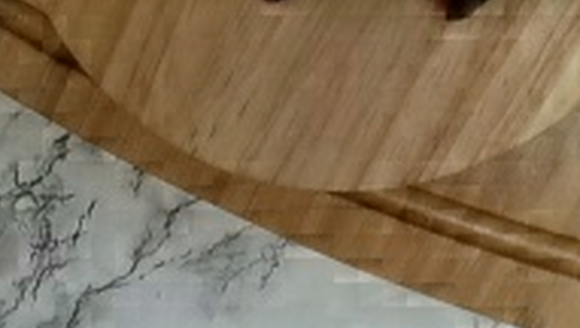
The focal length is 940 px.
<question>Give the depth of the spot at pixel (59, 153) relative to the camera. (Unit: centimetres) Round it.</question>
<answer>It's roughly 27 cm from the lens.</answer>
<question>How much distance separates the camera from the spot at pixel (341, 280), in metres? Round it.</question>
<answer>0.27 m.</answer>
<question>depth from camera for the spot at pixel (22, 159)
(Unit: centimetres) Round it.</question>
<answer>Looks like 27 cm.</answer>
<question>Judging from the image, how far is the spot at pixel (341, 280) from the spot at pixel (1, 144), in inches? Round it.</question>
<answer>approx 4 in</answer>
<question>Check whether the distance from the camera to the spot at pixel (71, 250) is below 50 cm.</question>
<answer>yes</answer>
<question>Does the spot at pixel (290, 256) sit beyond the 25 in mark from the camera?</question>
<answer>no</answer>
